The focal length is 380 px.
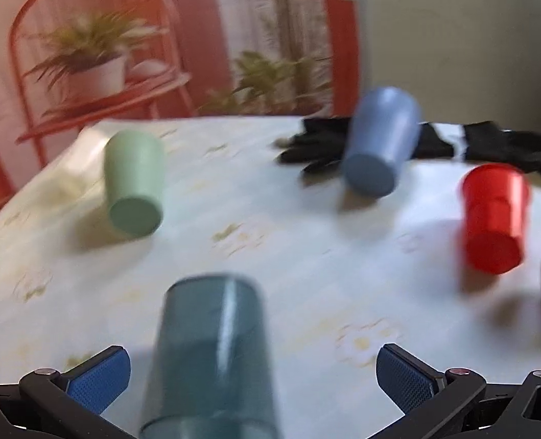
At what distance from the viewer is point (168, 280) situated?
0.942ft

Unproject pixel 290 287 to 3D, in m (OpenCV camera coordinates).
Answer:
(0.014, 0.048, 0.268)

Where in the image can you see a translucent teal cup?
[212, 361]

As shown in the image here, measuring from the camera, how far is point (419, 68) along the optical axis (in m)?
1.183

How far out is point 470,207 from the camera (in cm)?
25.3

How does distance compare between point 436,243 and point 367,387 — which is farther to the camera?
point 436,243

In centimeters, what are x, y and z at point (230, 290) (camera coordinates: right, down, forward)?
(-2.1, 3.6, 19.2)

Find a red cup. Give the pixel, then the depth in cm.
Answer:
(494, 218), 22.7 cm

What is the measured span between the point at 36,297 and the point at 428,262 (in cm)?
33.0

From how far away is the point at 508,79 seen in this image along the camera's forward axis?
1.109 metres

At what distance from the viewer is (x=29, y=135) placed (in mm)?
768

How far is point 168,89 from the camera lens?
2.843 feet

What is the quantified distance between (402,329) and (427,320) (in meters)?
0.019

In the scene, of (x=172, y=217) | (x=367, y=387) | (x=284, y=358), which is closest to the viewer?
(x=367, y=387)

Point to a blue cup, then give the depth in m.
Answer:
(381, 142), 0.314 m

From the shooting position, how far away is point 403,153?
321 mm

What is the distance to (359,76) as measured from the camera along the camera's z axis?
1.032 meters

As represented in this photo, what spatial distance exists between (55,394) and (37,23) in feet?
2.857

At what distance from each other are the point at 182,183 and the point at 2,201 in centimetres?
71.9
